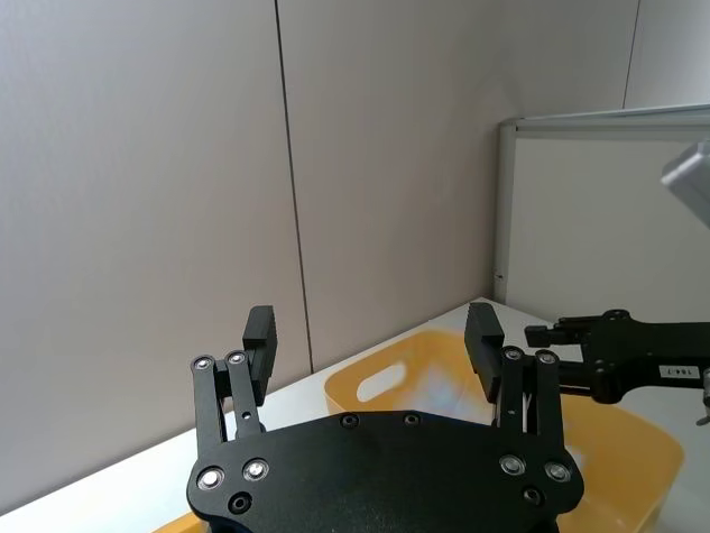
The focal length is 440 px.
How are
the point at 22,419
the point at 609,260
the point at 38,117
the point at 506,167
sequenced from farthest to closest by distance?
the point at 506,167 → the point at 609,260 → the point at 22,419 → the point at 38,117

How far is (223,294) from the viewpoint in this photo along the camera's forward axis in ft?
1.863

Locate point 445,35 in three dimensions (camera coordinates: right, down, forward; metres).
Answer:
(0.144, -0.366, 0.695)

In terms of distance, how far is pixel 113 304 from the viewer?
1.562 feet

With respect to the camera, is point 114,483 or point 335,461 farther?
point 114,483

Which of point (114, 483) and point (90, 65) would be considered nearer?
point (90, 65)

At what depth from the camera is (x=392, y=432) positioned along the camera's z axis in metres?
0.125

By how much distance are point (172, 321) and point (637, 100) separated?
1.192 meters

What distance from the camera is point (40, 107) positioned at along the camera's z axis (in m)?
0.397

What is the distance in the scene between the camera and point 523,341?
2.733 ft

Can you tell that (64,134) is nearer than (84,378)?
Yes

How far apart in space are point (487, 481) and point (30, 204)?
460mm

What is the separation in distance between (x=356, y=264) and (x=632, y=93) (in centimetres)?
87.3

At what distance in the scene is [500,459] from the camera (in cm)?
11.6

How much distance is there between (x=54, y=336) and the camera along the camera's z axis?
0.444 metres

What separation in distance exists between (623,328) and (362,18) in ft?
1.646

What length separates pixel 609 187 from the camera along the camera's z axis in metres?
0.741

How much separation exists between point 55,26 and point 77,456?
447 mm

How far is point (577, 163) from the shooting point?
0.771m

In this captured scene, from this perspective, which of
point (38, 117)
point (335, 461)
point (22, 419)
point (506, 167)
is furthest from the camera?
point (506, 167)

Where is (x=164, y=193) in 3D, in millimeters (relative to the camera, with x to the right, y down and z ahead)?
(-210, -80, 484)

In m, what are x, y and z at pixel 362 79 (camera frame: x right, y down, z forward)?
(0.011, -0.263, 0.619)

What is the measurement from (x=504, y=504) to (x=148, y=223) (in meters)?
0.469
